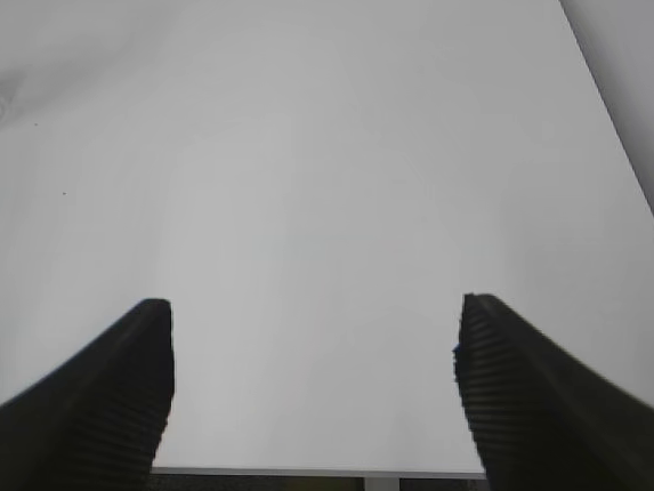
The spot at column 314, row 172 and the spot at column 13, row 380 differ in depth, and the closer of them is the spot at column 13, row 380.
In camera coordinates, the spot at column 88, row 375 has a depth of 3.4 in.
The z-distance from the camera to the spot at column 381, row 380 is 14.2 in.
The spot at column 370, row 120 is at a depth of 19.5 in.
